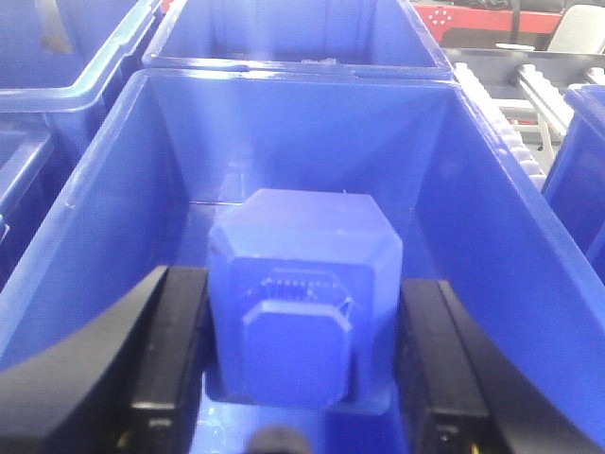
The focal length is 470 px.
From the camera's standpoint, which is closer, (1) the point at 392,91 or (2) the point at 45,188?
(2) the point at 45,188

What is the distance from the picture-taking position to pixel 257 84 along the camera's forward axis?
1.616ft

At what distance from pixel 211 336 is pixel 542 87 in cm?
95.4

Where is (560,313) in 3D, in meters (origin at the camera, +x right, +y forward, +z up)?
(0.172, 0.301, -0.069)

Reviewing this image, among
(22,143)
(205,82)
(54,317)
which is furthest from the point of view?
(205,82)

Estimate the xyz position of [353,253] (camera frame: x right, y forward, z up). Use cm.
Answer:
(1.2, 9.3, -1.0)

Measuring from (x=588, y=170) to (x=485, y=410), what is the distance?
1.629 feet

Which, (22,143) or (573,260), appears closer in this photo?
(573,260)

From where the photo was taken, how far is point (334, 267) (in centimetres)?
9.2

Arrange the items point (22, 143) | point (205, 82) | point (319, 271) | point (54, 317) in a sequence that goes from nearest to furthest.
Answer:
point (319, 271), point (54, 317), point (22, 143), point (205, 82)

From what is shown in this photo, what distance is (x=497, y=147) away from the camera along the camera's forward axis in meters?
0.41

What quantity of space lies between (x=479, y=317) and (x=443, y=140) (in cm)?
19.5

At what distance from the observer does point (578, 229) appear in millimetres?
495

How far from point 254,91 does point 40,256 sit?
28.3 centimetres

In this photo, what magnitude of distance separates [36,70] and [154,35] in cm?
24.0

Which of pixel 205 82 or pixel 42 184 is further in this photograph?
pixel 205 82

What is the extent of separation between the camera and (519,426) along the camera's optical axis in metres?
0.07

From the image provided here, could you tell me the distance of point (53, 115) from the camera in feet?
1.33

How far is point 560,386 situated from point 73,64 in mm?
702

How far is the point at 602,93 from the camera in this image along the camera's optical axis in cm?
49.0

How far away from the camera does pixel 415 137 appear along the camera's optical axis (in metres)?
0.53

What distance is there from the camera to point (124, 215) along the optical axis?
0.41 metres

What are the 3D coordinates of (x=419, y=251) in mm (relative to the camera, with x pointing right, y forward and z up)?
(146, 532, -52)
